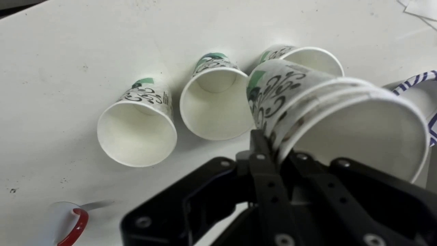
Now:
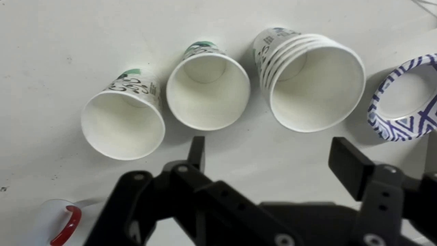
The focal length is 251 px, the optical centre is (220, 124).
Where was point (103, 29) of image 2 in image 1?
[119, 39]
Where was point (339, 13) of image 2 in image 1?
[347, 29]
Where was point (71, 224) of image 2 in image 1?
[78, 227]
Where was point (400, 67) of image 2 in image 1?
[406, 82]
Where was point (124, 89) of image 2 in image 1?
[140, 99]
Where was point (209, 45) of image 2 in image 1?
[221, 58]
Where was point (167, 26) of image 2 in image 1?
[181, 38]
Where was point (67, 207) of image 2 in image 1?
[74, 210]
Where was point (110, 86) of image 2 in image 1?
[126, 95]
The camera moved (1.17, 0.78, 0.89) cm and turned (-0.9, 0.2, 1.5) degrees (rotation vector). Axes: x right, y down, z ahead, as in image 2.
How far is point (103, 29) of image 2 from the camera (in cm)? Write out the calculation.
In image 1: (119, 39)
Lens distortion: small
Without the rotation = (119, 39) rotated by (0.9, -0.2, -1.5) degrees = (115, 37)
Disparity in x = 115 − 103 = 12 px
Pixels from centre = 115 − 220 = -105 px
Depth = (focal length × move right − pixels from centre × move ahead) ÷ disparity = (251 × 1.17 − (-105) × 0.89) ÷ 12 = (293.67 − (-93.45)) ÷ 12 = 387.12 ÷ 12 = 32.3 cm
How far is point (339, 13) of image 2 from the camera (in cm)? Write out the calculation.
In image 1: (347, 29)
Lens distortion: small
Without the rotation = (347, 29) rotated by (0.9, -0.2, -1.5) degrees = (344, 21)
Disparity in y = 21 − 13 = 8 px, too small to triangulate
Depth by eye ≈ 33.9 cm
